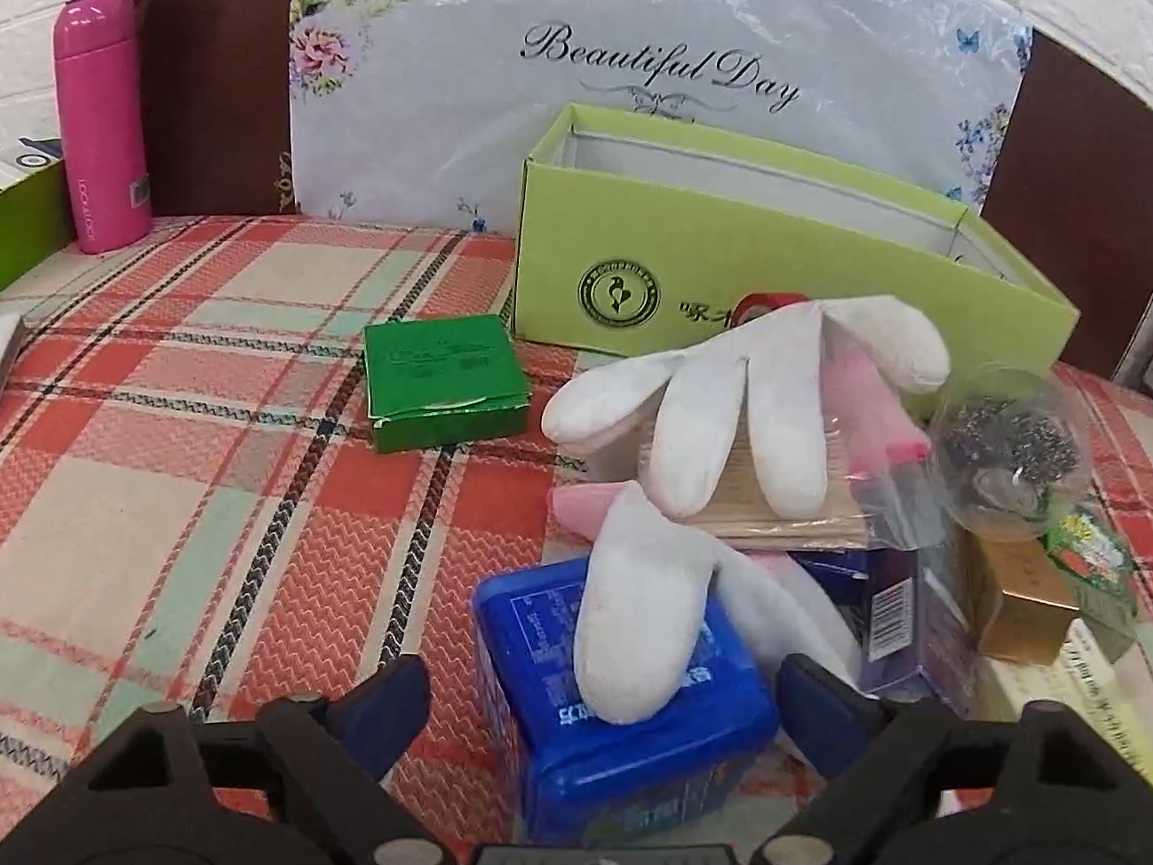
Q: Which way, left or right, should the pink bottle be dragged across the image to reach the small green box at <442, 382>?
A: right
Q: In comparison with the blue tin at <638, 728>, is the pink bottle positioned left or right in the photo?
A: left
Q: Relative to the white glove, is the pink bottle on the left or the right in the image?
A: left
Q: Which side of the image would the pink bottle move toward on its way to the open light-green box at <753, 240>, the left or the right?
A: right
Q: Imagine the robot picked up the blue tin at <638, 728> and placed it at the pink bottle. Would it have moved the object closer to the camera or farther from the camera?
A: farther
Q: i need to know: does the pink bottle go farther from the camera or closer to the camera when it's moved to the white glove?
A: closer
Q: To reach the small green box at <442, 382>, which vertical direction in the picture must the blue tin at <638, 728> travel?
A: up
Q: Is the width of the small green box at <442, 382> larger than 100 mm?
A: no
